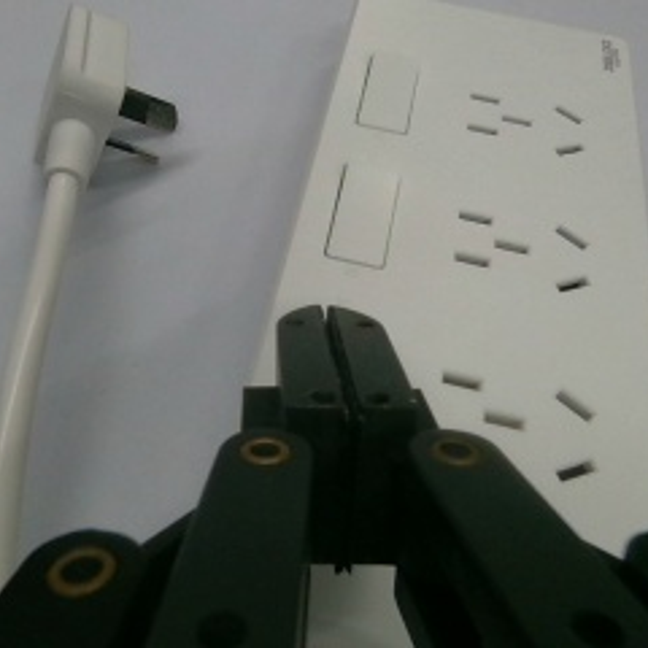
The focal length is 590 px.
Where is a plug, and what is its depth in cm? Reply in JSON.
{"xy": [87, 101], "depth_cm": 14.5}
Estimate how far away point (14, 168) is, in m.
0.173
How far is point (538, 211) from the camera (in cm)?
14.4
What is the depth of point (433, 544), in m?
0.065
